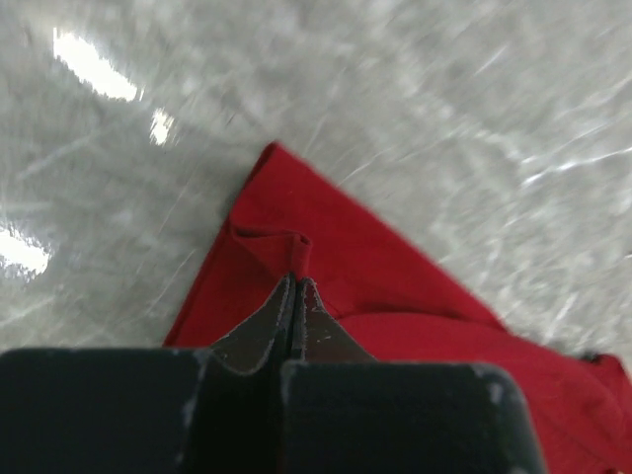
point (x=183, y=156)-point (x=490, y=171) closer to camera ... point (x=183, y=156)
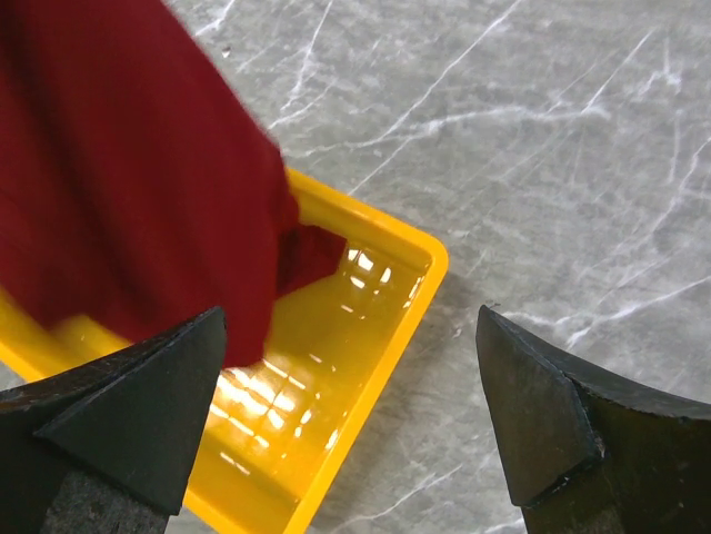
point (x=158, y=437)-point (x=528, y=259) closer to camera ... point (x=158, y=437)
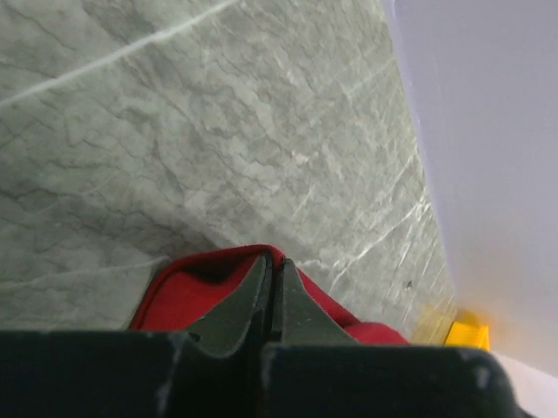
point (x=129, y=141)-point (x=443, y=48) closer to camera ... point (x=129, y=141)
